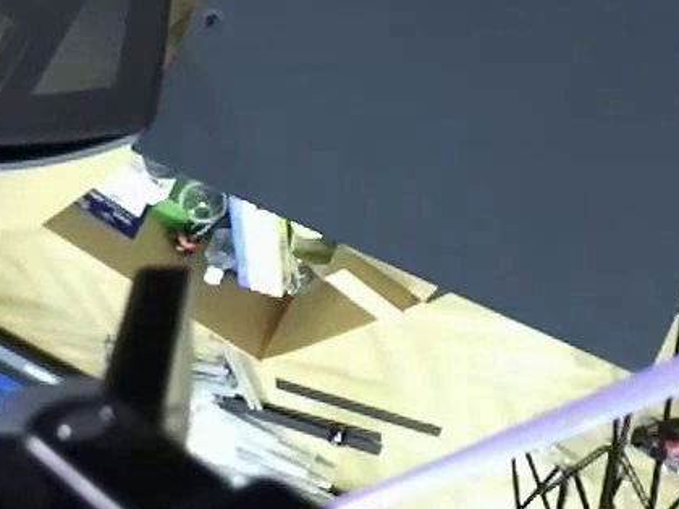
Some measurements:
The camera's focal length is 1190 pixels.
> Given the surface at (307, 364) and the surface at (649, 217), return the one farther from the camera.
surface at (307, 364)
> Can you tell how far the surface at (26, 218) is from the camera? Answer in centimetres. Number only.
209.8
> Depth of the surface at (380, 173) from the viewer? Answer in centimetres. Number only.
90.0
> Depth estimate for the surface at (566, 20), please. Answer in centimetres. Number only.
90.0
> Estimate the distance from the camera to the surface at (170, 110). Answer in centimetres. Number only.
88.1
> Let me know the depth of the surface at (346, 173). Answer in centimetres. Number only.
89.8
